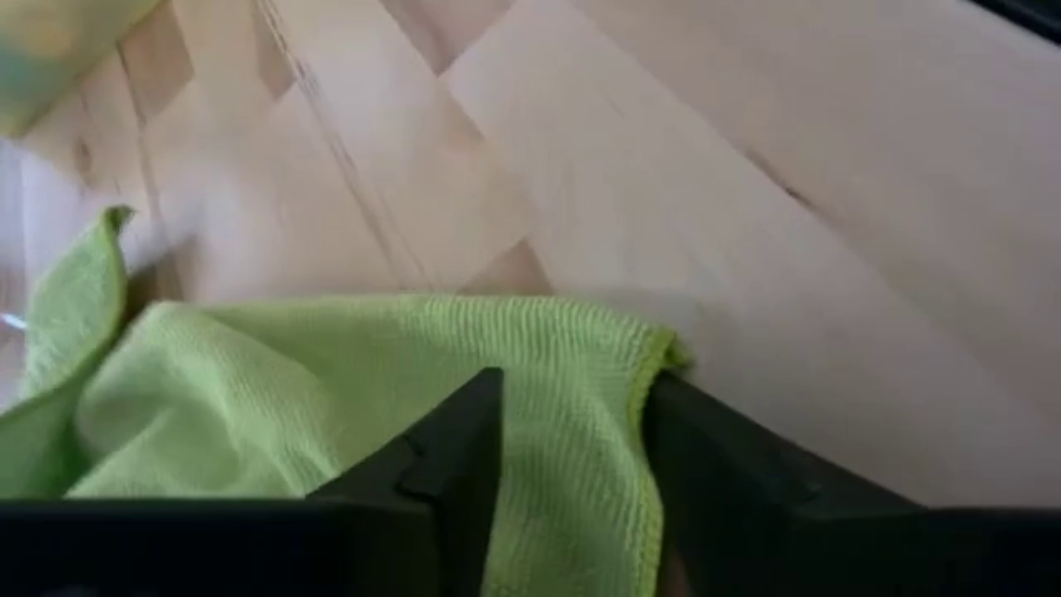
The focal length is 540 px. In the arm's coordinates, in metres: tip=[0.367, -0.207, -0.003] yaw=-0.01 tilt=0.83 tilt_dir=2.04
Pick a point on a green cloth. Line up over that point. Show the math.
Green cloth: pixel (219, 400)
Spot straight below the gripper: (584, 397)
Error right in the picture ≈ -0.098 m
Error up in the picture ≈ 0.005 m
Picture right, in the arm's axes = (cos(yaw), sin(yaw)) = (cos(-0.01), sin(-0.01)) = (1.000, -0.010)
Picture up, in the arm's axes = (-sin(yaw), cos(yaw)) = (0.010, 1.000)
Move = error right · picture right + error up · picture up = -0.098 · (1.000, -0.010) + 0.005 · (0.010, 1.000) = (-0.098, 0.006) m
Target = tip + move = (0.367, -0.207) + (-0.098, 0.006) = (0.269, -0.201) m
Length of the move = √((-0.098)² + 0.006²) = 0.098 m
Lined up to begin with (within 0.02 m)? 0.098 ≥ 0.02, so no
